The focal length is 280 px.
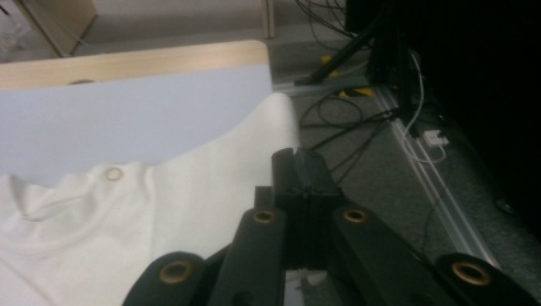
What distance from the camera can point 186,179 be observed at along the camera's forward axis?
221 mm

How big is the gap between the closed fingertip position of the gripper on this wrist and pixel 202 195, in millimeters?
118

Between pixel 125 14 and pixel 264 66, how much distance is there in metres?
2.093

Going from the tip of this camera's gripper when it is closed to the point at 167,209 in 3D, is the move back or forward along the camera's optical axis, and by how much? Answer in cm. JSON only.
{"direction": "forward", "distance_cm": 9.5}

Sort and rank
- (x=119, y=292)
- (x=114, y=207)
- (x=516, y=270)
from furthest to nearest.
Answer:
(x=516, y=270)
(x=114, y=207)
(x=119, y=292)

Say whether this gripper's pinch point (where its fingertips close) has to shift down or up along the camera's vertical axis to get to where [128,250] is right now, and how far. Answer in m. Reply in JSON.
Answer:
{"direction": "down", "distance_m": 0.062}

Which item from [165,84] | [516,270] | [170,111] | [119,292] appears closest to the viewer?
[119,292]

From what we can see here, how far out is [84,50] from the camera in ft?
5.486

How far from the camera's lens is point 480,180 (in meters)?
0.975

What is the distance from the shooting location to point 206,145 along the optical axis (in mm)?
234

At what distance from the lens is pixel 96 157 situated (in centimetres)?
25.6

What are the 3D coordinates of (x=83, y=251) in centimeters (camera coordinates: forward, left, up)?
(19.6, 13.3, -7.0)

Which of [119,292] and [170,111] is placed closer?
[119,292]

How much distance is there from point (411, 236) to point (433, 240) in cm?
6.5

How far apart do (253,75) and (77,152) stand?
194 millimetres

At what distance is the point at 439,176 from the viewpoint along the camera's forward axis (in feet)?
3.254

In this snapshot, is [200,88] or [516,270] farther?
[516,270]

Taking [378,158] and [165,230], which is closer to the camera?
[165,230]

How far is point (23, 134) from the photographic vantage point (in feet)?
0.921

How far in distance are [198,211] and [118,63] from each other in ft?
0.978

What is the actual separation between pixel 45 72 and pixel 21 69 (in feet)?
0.133

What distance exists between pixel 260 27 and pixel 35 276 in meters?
1.774

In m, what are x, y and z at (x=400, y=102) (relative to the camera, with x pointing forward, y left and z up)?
(1.194, -0.560, 0.219)

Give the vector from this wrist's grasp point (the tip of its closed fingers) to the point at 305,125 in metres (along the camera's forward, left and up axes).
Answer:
(1.063, -0.141, 0.124)

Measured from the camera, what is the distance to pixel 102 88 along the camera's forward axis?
0.321m

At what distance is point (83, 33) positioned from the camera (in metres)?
1.771

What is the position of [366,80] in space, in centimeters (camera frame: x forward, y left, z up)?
(134.1, -46.8, 35.1)
